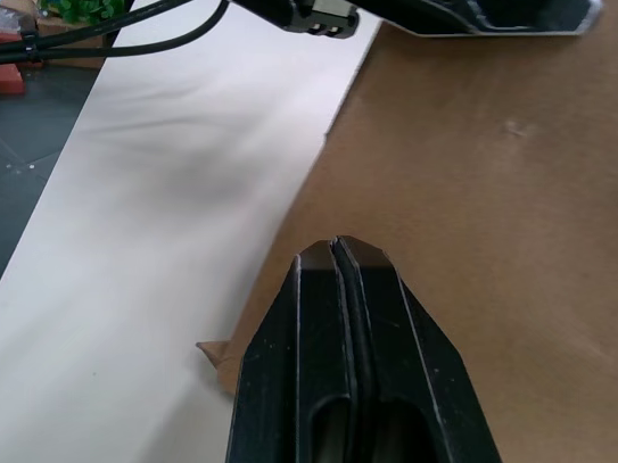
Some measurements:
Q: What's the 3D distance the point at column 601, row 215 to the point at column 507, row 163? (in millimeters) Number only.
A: 20
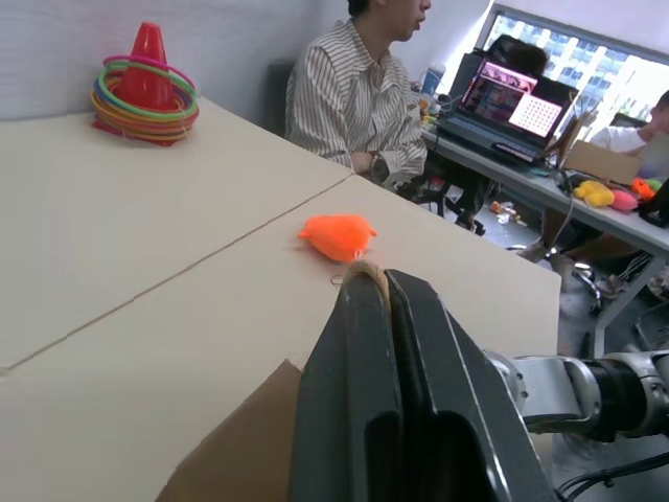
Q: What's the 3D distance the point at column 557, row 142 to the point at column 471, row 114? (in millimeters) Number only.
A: 269
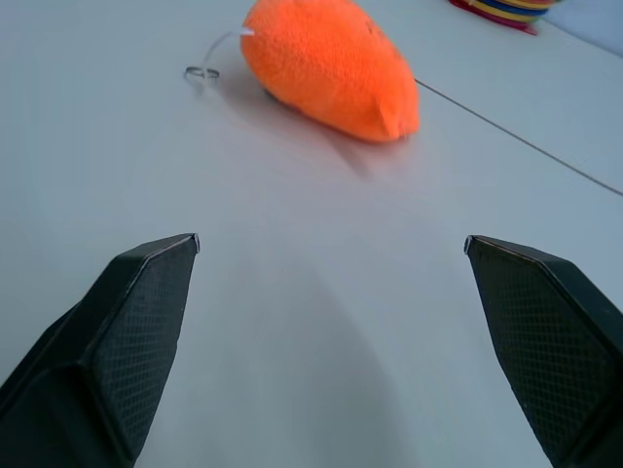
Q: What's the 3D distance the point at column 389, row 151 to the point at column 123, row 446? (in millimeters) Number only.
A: 207
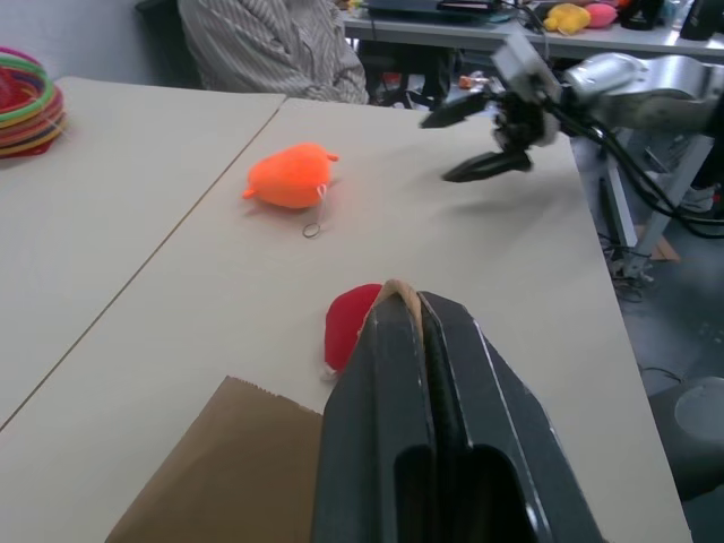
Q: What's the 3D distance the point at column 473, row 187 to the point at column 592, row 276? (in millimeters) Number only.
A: 163
